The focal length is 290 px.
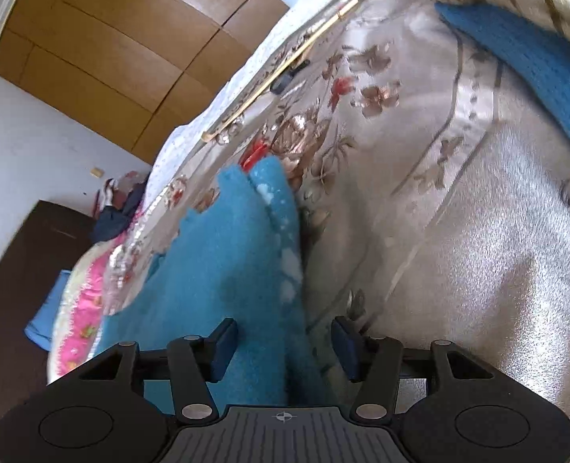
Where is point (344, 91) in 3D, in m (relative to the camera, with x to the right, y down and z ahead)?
(0.050, -0.120, 0.230)

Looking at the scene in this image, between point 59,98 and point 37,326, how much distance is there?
1.852 m

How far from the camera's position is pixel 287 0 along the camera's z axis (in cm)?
158.2

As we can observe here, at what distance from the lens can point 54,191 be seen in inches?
56.18

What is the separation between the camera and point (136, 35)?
152.3cm

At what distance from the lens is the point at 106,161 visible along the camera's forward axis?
1921mm

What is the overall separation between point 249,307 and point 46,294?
132.5cm

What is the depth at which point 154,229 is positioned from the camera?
0.686m

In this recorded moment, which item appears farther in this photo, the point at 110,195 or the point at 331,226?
the point at 110,195

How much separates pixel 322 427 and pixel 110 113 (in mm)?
2486

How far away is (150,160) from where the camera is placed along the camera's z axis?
224.3 centimetres

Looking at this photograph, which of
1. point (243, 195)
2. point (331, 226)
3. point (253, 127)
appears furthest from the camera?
point (253, 127)

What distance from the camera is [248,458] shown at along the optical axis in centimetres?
4.1

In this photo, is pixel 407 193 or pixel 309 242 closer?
pixel 407 193

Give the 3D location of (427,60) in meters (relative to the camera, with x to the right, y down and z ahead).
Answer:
(0.102, -0.125, 0.170)

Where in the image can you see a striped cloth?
(523, 1)

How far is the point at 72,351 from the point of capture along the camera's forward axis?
69.9 centimetres
